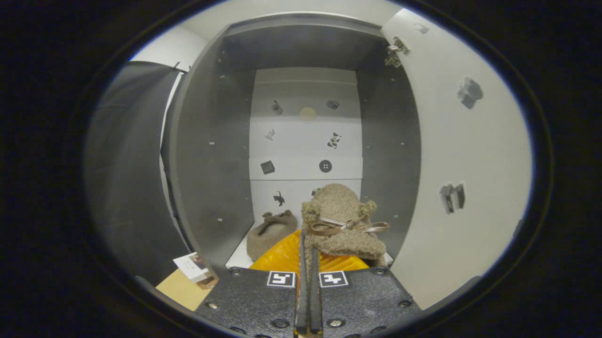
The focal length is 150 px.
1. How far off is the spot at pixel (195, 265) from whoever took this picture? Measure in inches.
14.5 inches
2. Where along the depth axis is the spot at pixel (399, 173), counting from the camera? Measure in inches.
9.9 inches
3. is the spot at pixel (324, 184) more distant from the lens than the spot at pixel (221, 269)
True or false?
true
